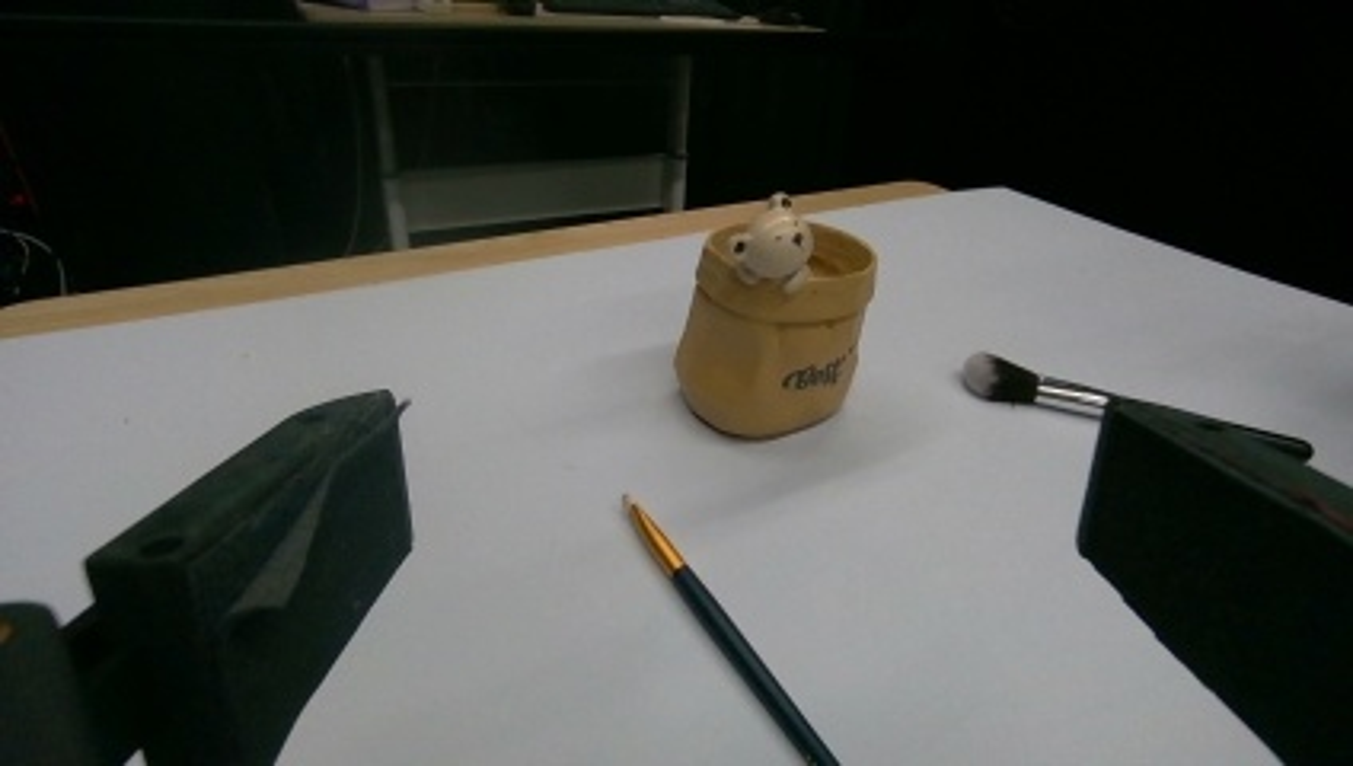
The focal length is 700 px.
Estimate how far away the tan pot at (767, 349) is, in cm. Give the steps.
Actual size ≈ 7.6 cm
Edge pixels: (690, 308), (858, 349)
Size in pixels = √((858 - 690)² + (349 - 308)²) = 173 px
Depth = focal length × actual size / size in pixels = 700 × 7.6 / 173 = 30.8 cm
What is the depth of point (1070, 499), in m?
0.29
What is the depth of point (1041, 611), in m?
0.24
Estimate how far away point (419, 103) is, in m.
1.58
